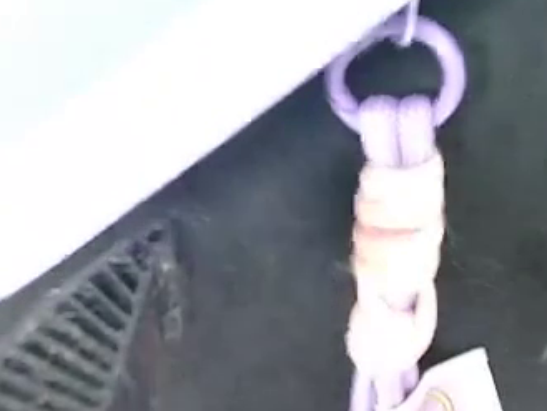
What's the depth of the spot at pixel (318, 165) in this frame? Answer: 14.4 cm
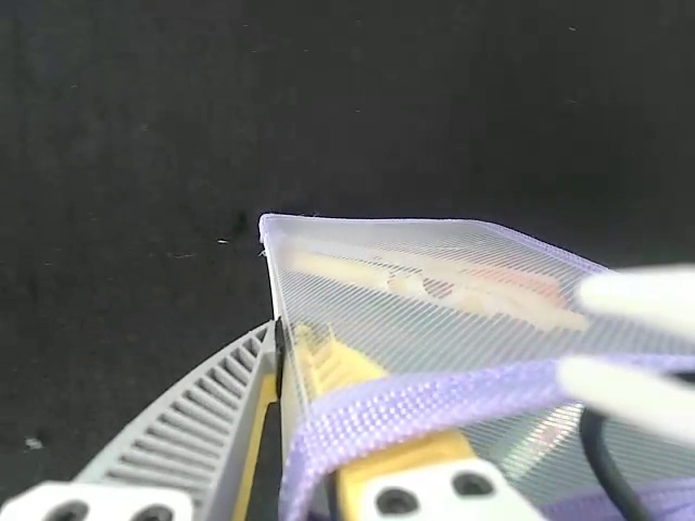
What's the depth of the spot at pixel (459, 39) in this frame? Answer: 34.2 cm
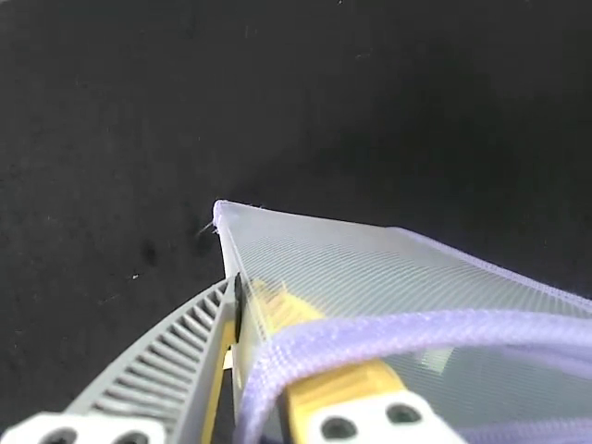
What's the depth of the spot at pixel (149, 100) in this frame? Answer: 31.2 cm
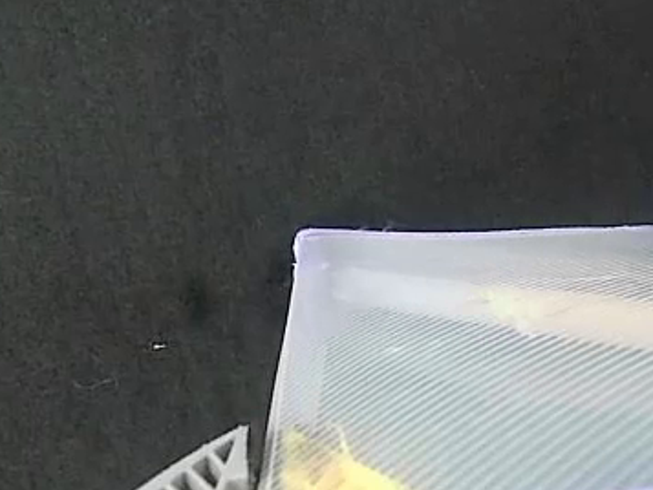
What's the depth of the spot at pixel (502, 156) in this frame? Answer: 27.8 cm
